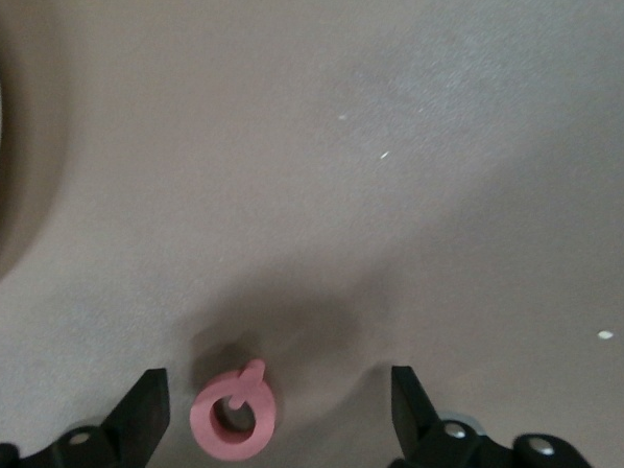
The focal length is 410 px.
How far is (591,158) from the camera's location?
6.12 inches

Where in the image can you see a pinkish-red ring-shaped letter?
(234,421)

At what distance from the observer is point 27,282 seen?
6.28 inches

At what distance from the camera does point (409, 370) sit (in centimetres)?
14.3

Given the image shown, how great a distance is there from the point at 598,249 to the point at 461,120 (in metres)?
0.073

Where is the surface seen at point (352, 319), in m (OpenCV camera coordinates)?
(0.016, 0.033, 0.159)

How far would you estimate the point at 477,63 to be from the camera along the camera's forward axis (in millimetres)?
154

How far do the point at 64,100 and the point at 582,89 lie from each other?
20.2 centimetres

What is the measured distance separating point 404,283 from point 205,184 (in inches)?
3.42

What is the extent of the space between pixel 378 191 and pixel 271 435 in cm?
10.1

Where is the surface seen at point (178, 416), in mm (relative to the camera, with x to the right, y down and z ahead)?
(-54, 73, 161)

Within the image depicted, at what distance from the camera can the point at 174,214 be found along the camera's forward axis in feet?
0.518

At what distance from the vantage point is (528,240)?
15.7 cm

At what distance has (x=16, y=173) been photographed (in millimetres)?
158

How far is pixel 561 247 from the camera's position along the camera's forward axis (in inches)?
6.18
